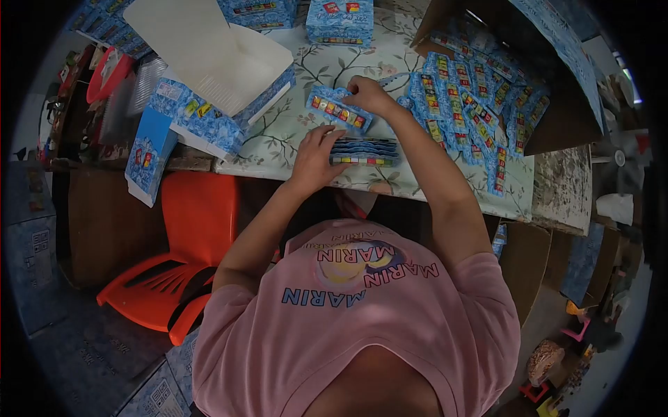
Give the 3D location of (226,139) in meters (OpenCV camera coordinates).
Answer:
(-0.219, -0.158, 0.386)

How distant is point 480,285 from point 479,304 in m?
0.029

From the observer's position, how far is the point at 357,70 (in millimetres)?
423

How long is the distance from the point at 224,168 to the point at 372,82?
14.46 inches

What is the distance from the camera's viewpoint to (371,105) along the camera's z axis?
1.117 feet

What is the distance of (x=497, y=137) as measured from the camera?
0.421m

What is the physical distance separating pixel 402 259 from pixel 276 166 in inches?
12.89

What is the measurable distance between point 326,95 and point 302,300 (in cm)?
39.4

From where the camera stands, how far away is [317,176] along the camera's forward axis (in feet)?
1.205

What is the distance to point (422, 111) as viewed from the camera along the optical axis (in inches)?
16.00

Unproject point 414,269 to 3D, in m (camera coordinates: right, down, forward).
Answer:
(0.097, 0.064, 0.234)

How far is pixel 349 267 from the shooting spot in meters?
0.263

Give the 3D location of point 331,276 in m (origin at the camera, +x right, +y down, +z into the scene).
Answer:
(-0.001, 0.072, 0.249)

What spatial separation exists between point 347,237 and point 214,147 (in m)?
0.332

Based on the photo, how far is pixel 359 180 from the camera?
0.443 metres

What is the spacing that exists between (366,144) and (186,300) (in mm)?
542

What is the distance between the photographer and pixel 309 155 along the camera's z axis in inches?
14.25

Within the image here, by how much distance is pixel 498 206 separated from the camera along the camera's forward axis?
17.15 inches
